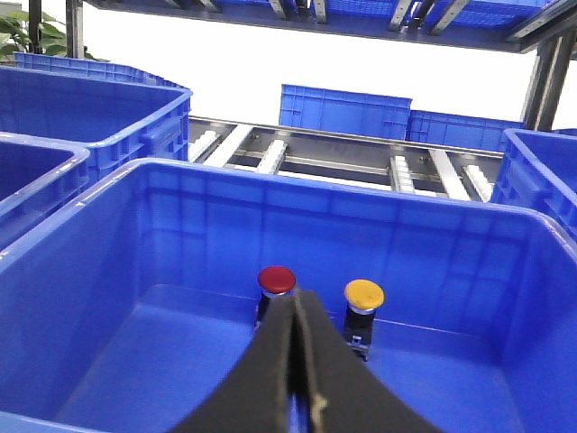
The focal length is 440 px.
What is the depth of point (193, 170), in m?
0.454
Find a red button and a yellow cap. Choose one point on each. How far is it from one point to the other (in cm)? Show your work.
Red button: pixel (277, 280), depth ~ 43.2 cm
Yellow cap: pixel (365, 295), depth ~ 42.0 cm
Difference in the image plane ~ 8.5 cm
Depth difference = 43.2 - 42.0 = 1.2 cm
Total distance = sqrt(difference in the image plane**2 + depth difference**2) = sqrt(8.5**2 + 1.2**2) = 8.6 cm
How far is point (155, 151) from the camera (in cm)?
59.8
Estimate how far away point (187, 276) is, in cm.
51.3
